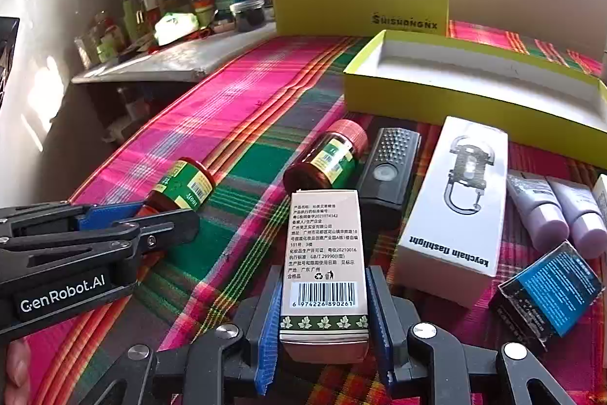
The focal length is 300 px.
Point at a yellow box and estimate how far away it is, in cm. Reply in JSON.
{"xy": [311, 4], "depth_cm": 39.3}
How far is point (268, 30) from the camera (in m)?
0.505
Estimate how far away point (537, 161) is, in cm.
18.5
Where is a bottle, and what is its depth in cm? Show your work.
Location: (330, 160)
Edges: (311, 146), (346, 181)
Apparent size = √((346 - 311)² + (181 - 146)²) = 49 px
Real size ≈ 2.7 cm
Depth = focal length · real size / apparent size = 300 · 2.7 / 49 = 16.5 cm
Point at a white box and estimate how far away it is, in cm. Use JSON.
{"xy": [447, 255], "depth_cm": 10.9}
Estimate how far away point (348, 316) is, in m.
0.096
